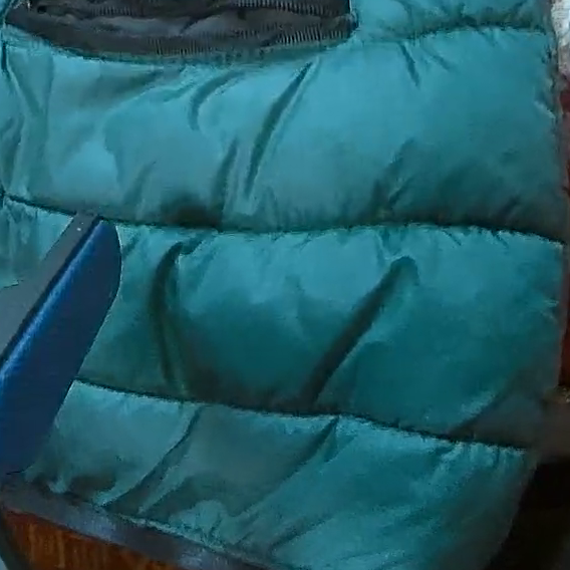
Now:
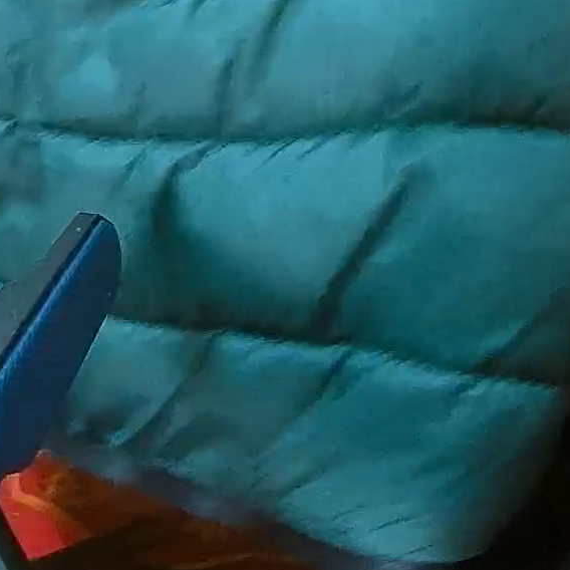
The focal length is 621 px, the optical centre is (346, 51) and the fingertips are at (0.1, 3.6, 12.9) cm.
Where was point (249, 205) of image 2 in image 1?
[245, 289]
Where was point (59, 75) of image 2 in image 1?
[55, 156]
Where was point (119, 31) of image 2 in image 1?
[118, 120]
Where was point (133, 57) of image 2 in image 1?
[133, 146]
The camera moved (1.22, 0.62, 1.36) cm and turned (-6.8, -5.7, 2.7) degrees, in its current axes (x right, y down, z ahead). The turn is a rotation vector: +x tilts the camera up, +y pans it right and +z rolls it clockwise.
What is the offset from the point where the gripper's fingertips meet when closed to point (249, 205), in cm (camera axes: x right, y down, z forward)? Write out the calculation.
Match in image 1: (245, 289)
Lens distortion: noticeable, but triangulation still works here
Without the rotation = (245, 289) rotated by (6.8, 5.7, -2.7) degrees = (319, 209)
Parallax in x = 319 - 249 = 70 px
Pixels from centre = 319 - 346 = -27 px
Depth = (focal length * move right - pixels from centre * move ahead) / parallax = (621 * 1.22 - (-27) * 1.36) / 70 = (757.62 - (-36.72)) / 70 = 794.34 / 70 = 11.3 cm
Right of the camera = (x - centre x) * depth / focal length = (249 - 346) * 11.3 / 621 = -1.8 cm
Down from the camera = (y - centre y) * depth / focal length = (205 - 51) * 11.3 / 621 = 2.8 cm
From the fingertips = (right, down, depth) - fingertips = (-1.8, 2.8, 11.3) - (0.1, 3.6, 12.9) = (-1.9, -0.8, -1.6) cm
Is that point where the fingertips would close? maybe
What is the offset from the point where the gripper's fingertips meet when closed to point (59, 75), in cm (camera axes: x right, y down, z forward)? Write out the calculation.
Match in image 1: (55, 156)
Lens distortion: noticeable, but triangulation still works here
Without the rotation = (55, 156) rotated by (6.8, 5.7, -2.7) degrees = (134, 90)
Parallax in x = 134 - 59 = 75 px
Pixels from centre = 134 - 346 = -212 px
Depth = (focal length * move right - pixels from centre * move ahead) / parallax = (621 * 1.22 - (-212) * 1.36) / 75 = (757.62 - (-288.32)) / 75 = 1045.94 / 75 = 13.9 cm
Right of the camera: about -7.0 cm
Down from the camera: about 0.6 cm
From the fingertips = (right, down, depth) - fingertips = (-7.0, 0.6, 13.9) - (0.1, 3.6, 12.9) = (-7.1, -3.0, 1.0) cm
Is that point where the fingertips would close? no
